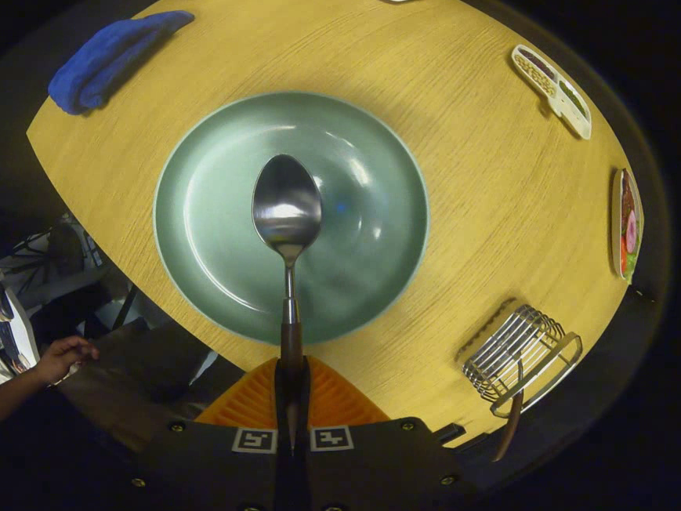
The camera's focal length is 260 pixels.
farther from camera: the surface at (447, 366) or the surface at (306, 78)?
the surface at (447, 366)

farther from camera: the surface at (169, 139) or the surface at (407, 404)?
the surface at (407, 404)

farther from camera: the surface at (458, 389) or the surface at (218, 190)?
the surface at (458, 389)

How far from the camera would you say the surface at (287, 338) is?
13.1 cm

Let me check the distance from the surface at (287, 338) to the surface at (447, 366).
20.3 cm

